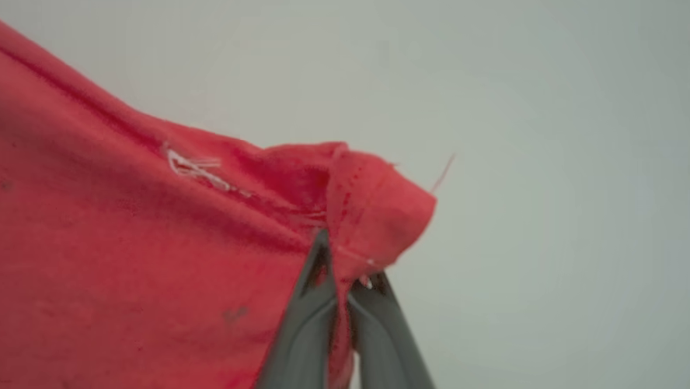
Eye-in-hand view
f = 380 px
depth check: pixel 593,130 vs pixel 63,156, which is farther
pixel 593,130
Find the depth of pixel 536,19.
26.9 centimetres
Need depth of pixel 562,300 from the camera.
30.0 centimetres
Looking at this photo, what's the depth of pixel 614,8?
26.6 centimetres
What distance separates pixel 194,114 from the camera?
26.5 centimetres
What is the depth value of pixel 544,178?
28.6 centimetres
